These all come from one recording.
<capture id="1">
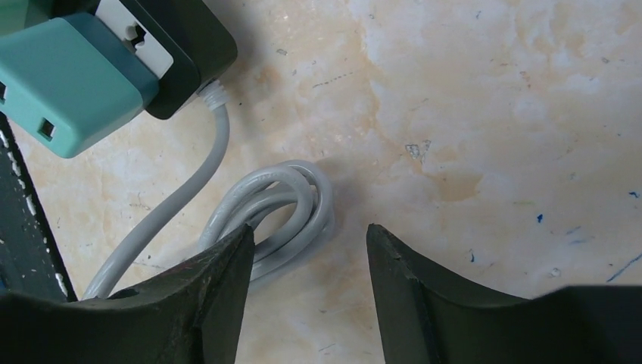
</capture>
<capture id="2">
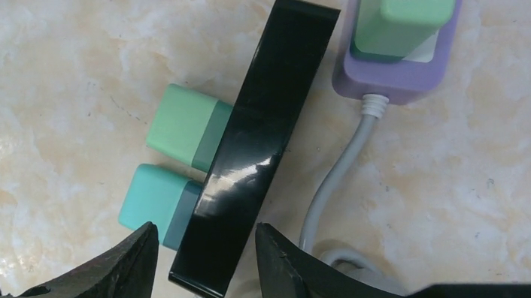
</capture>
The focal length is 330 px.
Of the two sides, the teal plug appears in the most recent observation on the left.
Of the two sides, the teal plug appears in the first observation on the left.
